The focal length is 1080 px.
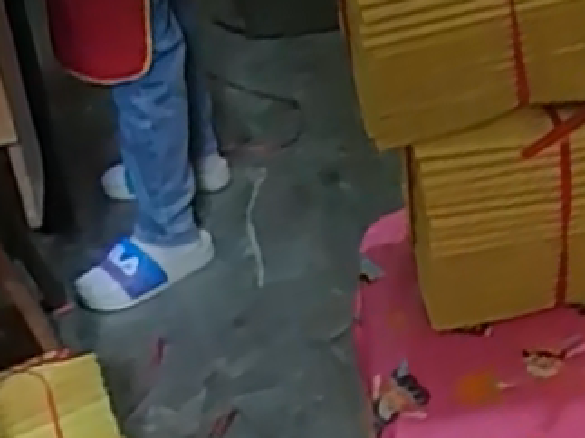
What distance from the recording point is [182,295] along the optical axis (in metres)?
1.822

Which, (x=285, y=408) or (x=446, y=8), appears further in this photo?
(x=285, y=408)

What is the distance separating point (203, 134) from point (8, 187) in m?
0.391

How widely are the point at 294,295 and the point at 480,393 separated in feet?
3.798

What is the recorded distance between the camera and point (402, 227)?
71.5 cm

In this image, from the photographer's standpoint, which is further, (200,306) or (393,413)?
(200,306)

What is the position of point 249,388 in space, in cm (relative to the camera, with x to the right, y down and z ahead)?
(-6.2, 24.7, 161.3)

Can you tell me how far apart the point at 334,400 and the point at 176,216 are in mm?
400

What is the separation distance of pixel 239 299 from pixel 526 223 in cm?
123.7

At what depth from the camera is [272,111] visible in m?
2.188

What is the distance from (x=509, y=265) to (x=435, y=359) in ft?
0.230

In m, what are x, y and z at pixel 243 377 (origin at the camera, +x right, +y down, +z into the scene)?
(-0.071, 0.235, 1.636)

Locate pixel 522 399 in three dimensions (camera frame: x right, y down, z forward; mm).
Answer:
(128, 100, 596)

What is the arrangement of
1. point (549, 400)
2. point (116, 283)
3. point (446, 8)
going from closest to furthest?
point (446, 8)
point (549, 400)
point (116, 283)

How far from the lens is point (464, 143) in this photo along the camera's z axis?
570 mm

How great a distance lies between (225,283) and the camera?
1837 millimetres

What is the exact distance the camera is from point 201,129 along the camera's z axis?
1.980 meters

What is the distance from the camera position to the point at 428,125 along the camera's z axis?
561mm

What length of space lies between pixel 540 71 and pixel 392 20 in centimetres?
8.5

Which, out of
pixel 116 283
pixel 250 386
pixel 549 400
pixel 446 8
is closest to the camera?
pixel 446 8

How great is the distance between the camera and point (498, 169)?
0.576 metres

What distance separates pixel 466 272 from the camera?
2.008 ft
